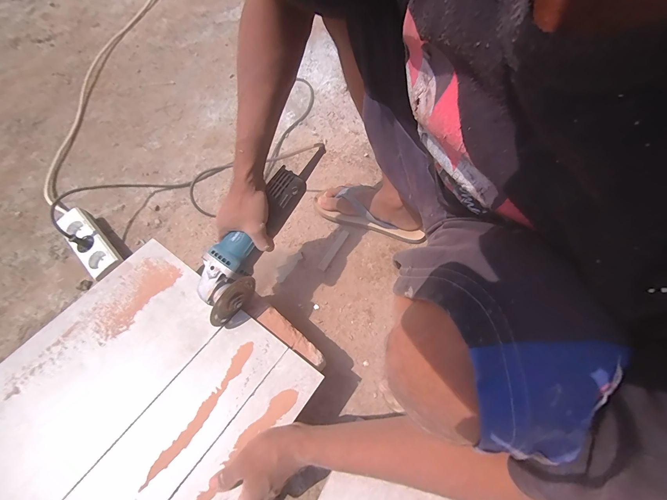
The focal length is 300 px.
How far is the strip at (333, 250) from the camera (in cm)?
64.9
